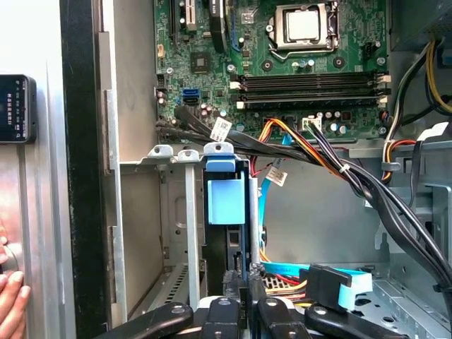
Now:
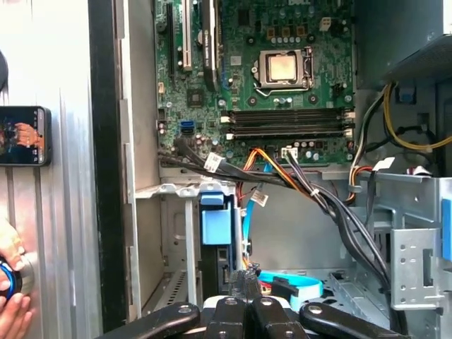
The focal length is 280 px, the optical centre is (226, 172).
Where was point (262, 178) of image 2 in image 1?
[280, 150]
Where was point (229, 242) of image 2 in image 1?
[242, 222]
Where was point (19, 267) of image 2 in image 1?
[2, 259]
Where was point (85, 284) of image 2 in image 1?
hidden
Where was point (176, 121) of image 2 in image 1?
[177, 89]
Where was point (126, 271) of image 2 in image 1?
[107, 259]
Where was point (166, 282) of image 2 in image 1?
[165, 277]
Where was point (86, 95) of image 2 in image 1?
hidden
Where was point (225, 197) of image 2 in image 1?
[238, 163]
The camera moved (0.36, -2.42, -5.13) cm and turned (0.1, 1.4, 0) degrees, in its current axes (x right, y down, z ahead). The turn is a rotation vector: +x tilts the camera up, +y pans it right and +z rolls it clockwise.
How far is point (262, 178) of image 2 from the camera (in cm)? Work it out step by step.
Same point in image 1: (280, 150)
Lens distortion: small
Without the rotation = (280, 150) rotated by (-0.1, -1.4, 0) degrees = (273, 151)
Shift in y = 151 - 178 = -27 px
Pixels from centre = 151 - 172 = -21 px
Depth = (focal length · move down - pixels from centre · move ahead) / shift = (280 · (-2.42) - (-21) · (-5.13)) / (-27) = (-677.6 - 107.73) / (-27) = -785.33 / (-27) = 29.1 cm
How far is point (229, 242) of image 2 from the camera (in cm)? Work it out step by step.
Same point in image 1: (242, 222)
Lens distortion: small
Without the rotation = (242, 222) rotated by (-0.1, -1.4, 0) degrees = (235, 222)
Shift in y = 222 - 242 = -20 px
Pixels from centre = 222 - 172 = 50 px
Depth = (focal length · move down - pixels from centre · move ahead) / shift = (280 · (-2.42) - 50 · (-5.13)) / (-20) = (-677.6 - (-256.5)) / (-20) = -421.1 / (-20) = 21.1 cm
